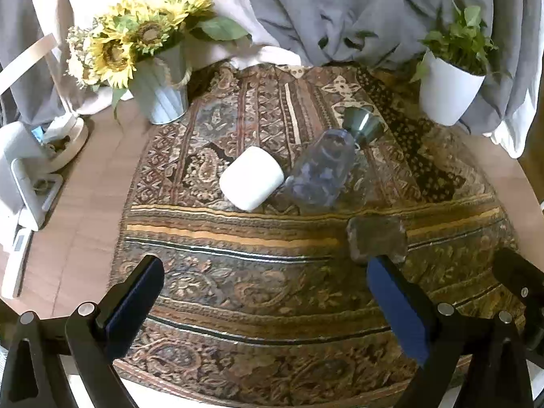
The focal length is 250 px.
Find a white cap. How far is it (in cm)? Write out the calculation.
Position in the image: (252, 179)
Edges: (229, 200), (272, 156)
Size in pixels = sqrt((272 - 229)^2 + (200 - 156)^2) = 62 px
Real size ≈ 8.1 cm
Depth = focal length * real size / size in pixels = 250 * 8.1 / 62 = 32.7 cm
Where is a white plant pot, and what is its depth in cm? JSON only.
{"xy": [450, 94], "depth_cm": 37.3}
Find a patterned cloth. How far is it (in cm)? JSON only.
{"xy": [268, 276], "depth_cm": 28.8}
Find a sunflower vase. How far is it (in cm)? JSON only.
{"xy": [160, 90], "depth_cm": 41.9}
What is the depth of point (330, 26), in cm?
43.9
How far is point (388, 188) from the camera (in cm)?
35.3
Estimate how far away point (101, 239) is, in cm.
33.2
